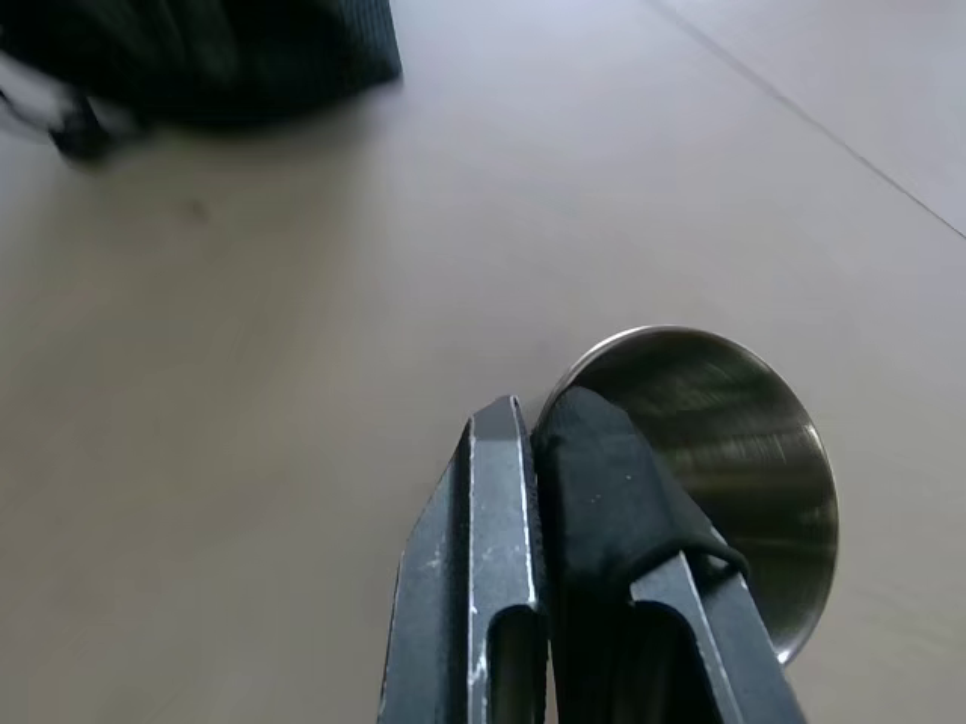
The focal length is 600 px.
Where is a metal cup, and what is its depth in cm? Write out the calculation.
Pixel: (741, 453)
Opposite edges: (630, 330), (832, 581)
Size in pixels = sqrt((832 - 630)**2 + (581 - 330)**2) = 322 px
True size ~ 7.4 cm
Distance from the camera = focal length * true size / size in pixels = 600 * 7.4 / 322 = 13.8 cm
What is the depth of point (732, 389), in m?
0.151
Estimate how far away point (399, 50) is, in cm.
22.1
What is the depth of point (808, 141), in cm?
25.5
